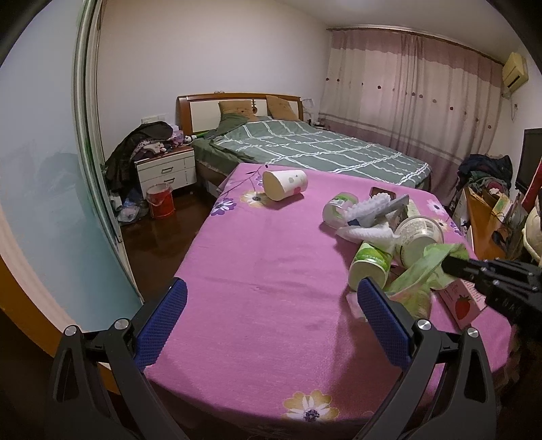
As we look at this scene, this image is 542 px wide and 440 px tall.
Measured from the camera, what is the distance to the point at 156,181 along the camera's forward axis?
168.2 cm

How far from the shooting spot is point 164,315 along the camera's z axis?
0.260ft

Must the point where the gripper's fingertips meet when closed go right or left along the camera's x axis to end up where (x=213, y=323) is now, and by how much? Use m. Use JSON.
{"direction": "left", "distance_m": 0.062}

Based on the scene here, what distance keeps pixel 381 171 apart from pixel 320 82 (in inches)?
104.58

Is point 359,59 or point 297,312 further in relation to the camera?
point 359,59

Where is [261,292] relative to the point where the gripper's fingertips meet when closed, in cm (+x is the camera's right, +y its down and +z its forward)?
(-0.9, 5.2, 12.1)

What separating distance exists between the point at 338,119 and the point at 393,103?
1021 mm

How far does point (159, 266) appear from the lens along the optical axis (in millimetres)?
1237

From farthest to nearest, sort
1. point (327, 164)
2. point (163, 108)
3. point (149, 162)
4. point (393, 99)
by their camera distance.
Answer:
point (393, 99), point (163, 108), point (149, 162), point (327, 164)

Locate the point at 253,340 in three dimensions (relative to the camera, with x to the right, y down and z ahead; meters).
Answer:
(-0.016, 0.124, 0.196)

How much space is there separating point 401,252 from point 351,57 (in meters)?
3.70

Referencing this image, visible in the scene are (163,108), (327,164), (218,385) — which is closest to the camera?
(218,385)

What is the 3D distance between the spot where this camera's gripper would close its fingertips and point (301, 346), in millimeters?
118

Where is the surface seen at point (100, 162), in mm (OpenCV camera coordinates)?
(-1526, -551, 1369)

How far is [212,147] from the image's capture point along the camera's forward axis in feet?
5.57

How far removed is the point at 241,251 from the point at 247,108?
2.38m

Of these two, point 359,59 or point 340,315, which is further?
point 359,59

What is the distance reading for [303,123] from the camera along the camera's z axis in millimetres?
2666

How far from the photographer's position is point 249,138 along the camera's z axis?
1.87m

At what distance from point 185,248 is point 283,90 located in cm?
255.0

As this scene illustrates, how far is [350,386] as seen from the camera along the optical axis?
0.485 feet

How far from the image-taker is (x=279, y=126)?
2247mm

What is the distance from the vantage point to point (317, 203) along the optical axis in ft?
1.48

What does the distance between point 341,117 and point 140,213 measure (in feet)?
10.61

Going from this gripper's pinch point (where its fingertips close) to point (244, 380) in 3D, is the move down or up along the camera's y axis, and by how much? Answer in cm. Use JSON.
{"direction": "down", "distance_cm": 11.5}

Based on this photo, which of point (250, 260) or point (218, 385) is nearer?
point (218, 385)

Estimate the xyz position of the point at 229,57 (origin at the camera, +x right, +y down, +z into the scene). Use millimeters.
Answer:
(-474, -1984, 1871)
